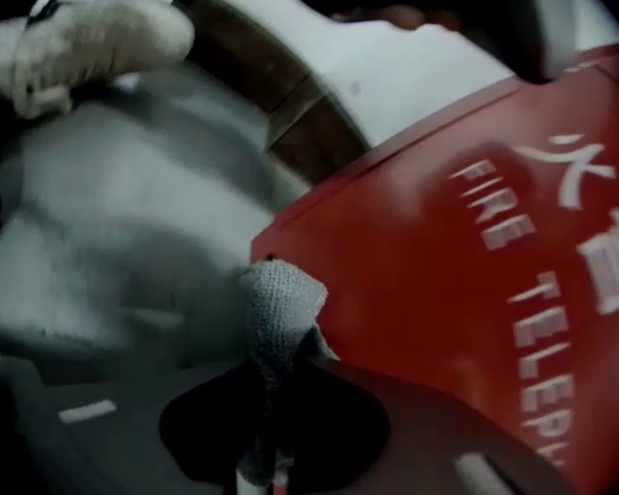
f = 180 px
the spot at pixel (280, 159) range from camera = 0.324 m
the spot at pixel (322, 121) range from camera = 0.275 m
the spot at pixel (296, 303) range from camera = 0.095 m
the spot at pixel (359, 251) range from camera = 0.115 m
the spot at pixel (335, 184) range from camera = 0.149 m
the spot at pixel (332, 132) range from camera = 0.292 m
